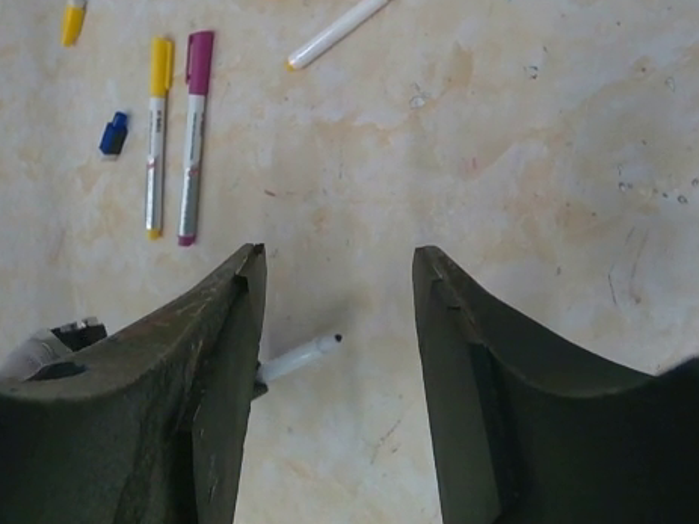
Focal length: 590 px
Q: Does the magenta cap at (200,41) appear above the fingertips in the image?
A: yes
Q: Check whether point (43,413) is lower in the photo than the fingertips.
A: yes
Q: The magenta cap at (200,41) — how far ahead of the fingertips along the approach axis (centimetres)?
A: 22.7 centimetres
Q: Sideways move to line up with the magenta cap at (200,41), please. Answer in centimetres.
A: 9.5 centimetres left
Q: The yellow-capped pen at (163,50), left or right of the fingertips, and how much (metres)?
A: 0.127 metres left
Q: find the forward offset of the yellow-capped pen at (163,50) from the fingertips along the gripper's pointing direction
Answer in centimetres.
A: 24.6 centimetres
